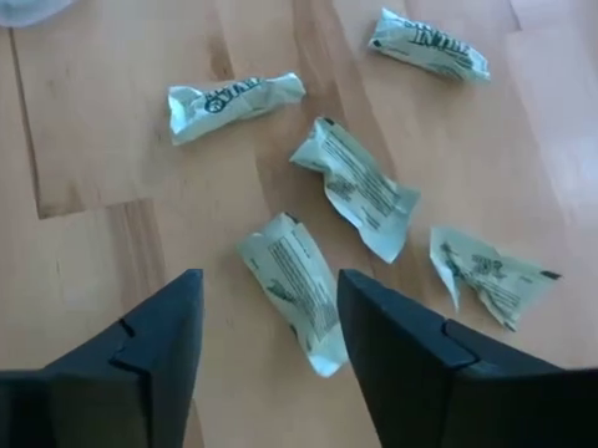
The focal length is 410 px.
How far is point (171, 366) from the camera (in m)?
0.070
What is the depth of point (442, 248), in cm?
16.2
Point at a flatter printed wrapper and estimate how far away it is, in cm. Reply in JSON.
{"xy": [508, 281], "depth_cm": 16.2}
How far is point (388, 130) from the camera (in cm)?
17.7
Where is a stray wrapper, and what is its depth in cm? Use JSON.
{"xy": [373, 200], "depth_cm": 16.6}
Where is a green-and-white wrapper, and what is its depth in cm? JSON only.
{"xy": [406, 39], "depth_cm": 17.6}
